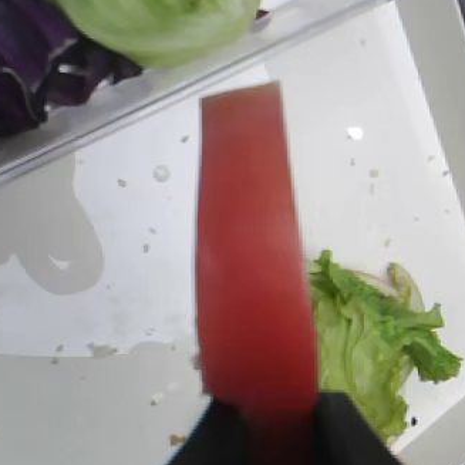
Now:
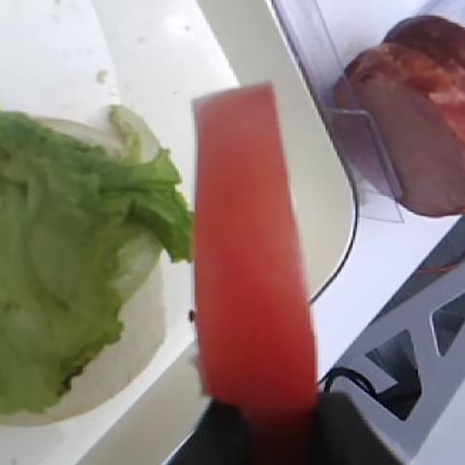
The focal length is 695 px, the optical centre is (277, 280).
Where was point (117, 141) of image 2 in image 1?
[393, 289]
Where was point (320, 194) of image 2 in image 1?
out of view
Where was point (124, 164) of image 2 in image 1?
[410, 311]
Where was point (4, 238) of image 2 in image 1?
[337, 353]
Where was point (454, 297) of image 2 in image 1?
out of view
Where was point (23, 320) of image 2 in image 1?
hidden
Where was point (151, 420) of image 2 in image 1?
out of view
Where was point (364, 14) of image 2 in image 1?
out of view
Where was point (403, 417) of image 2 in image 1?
out of view
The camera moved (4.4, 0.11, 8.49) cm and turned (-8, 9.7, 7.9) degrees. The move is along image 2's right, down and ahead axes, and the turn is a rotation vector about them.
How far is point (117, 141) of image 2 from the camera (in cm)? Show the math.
Same point in image 1: (393, 289)
Lens distortion: small
Without the rotation = (393, 289) rotated by (8, -9.7, -7.9) degrees = (268, 184)
Shift in x = 268 - 117 = 151 px
Pixels from centre = 268 - 277 = -9 px
Depth = (focal length * move right - pixels from centre * move ahead) / shift = (695 * 4.4 - (-9) * 8.49) / 151 = (3058 - (-76.41)) / 151 = 3134.41 / 151 = 20.8 cm
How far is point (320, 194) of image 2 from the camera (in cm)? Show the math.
Same point in image 1: out of view, so can't triangulate
Estimated depth ≈ 26.6 cm
